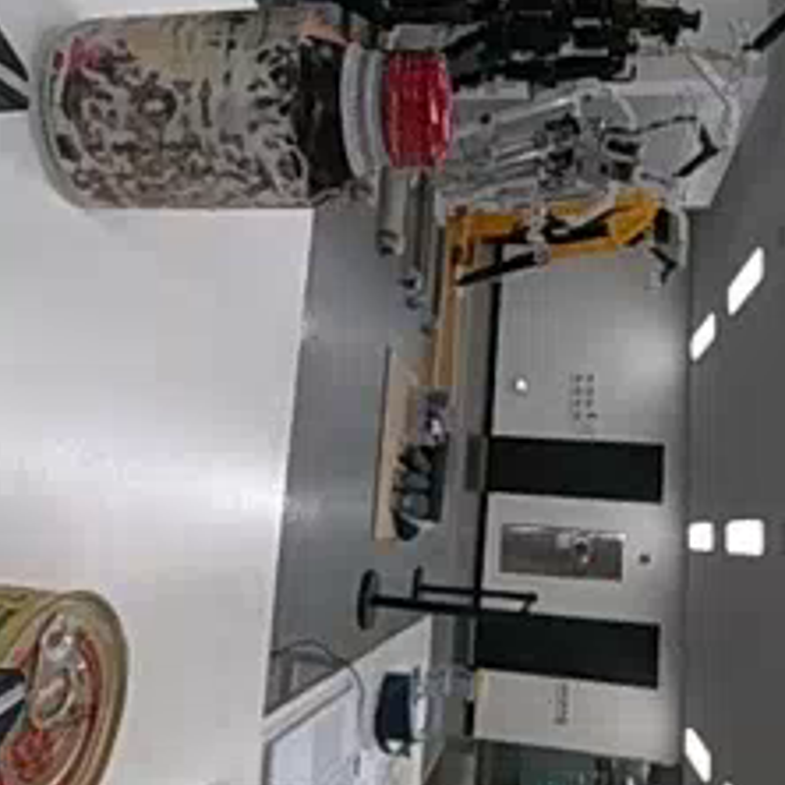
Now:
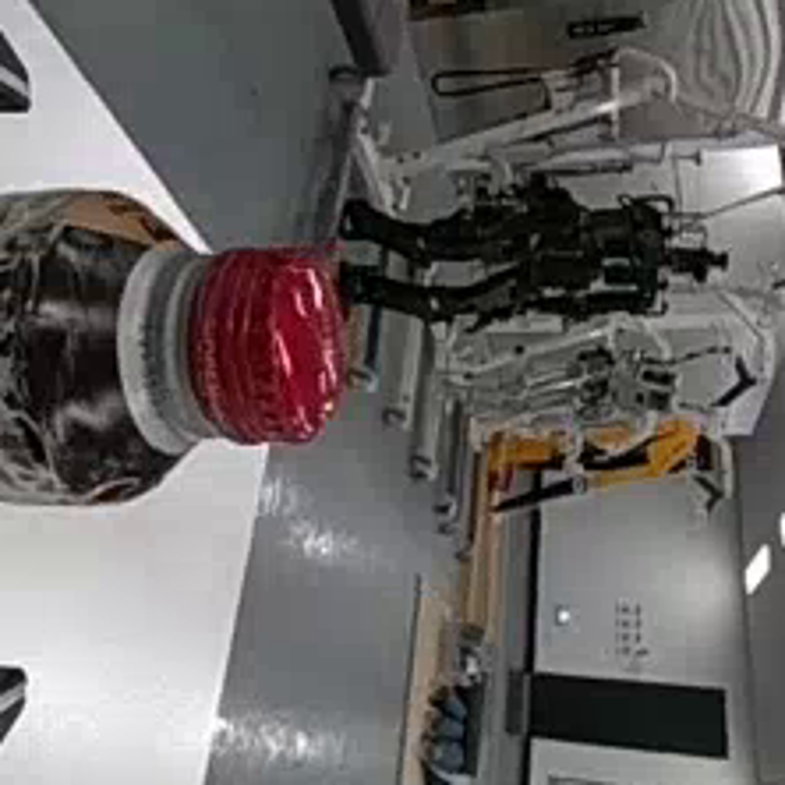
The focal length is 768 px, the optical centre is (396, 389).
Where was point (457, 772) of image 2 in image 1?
[424, 518]
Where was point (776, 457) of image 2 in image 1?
[730, 229]
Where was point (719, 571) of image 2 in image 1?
[668, 339]
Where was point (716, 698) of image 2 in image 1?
[655, 452]
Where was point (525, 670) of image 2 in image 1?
[483, 434]
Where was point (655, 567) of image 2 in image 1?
[608, 337]
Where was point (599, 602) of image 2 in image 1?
[554, 372]
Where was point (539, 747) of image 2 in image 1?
[494, 500]
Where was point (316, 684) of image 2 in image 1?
[299, 443]
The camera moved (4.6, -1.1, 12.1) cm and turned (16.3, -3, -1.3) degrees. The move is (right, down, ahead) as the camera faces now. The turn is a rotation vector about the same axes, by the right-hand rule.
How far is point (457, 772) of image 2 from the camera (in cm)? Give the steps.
In image 1: (424, 518)
Lens distortion: small
Without the rotation = (424, 518) rotated by (-16.3, 3, 1.3) degrees = (463, 763)
Disparity in y = 763 - 772 = -9 px, too small to triangulate
Depth ≈ 441.4 cm
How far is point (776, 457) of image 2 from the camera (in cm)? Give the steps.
In image 1: (730, 229)
Lens distortion: small
Without the rotation = (730, 229) rotated by (-16.3, 3, 1.3) degrees = (774, 457)
Disparity in x = 774 - 776 = -2 px, too small to triangulate
Depth ≈ 797.3 cm
